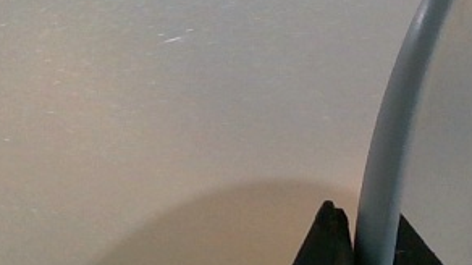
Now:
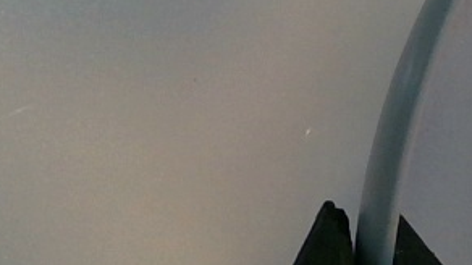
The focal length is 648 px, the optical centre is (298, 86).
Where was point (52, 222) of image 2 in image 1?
out of view
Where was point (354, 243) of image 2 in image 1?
on the gripper
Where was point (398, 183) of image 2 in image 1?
on the gripper
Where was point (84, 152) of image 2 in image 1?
out of view
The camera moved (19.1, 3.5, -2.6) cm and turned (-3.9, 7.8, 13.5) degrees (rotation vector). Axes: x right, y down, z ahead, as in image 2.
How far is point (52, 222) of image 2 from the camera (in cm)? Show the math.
Same point in image 1: out of view, so can't triangulate
Depth ~ 35.7 cm
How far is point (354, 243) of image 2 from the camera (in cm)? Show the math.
Same point in image 1: it moves with the camera, so can't triangulate
Depth ~ 8.8 cm
